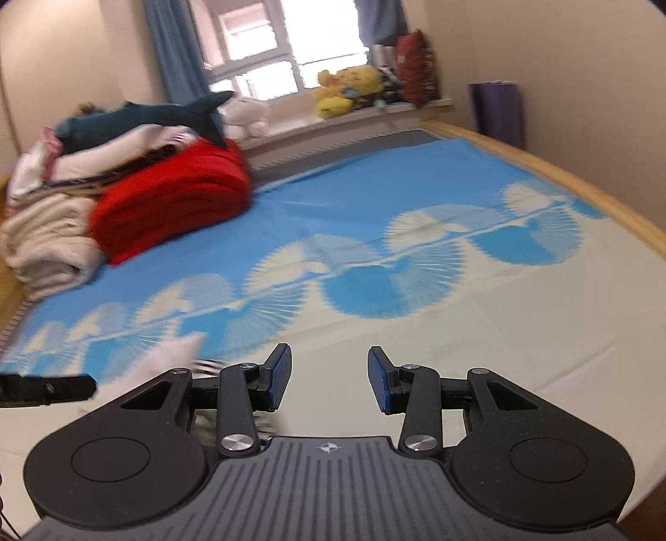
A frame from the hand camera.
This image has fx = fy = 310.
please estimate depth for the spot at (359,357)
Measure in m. 0.391 metres
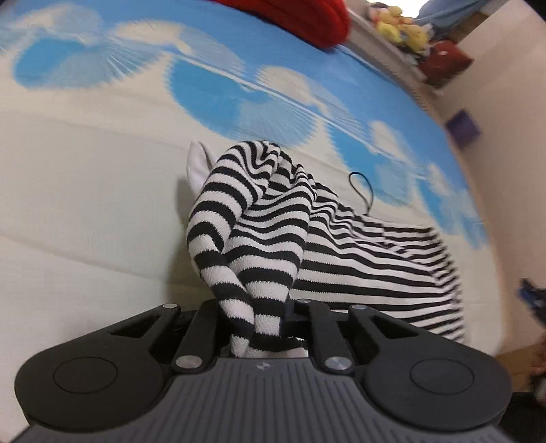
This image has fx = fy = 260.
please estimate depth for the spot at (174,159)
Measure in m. 0.247 metres
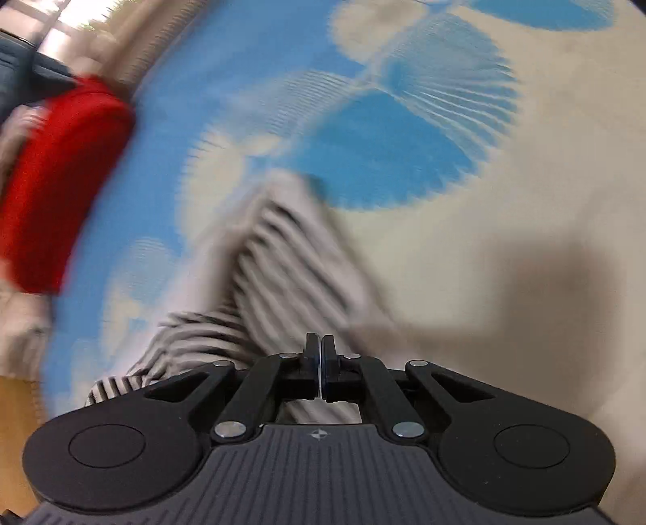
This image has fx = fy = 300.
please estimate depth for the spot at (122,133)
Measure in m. 0.512 metres
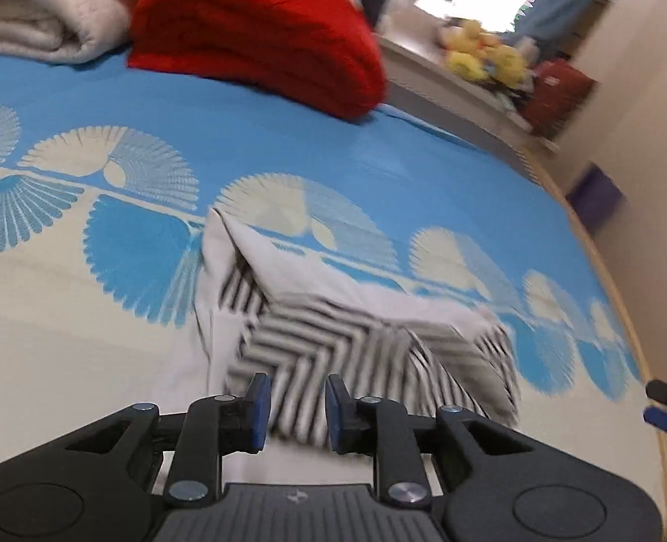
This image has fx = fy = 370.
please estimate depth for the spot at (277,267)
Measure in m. 0.401 metres
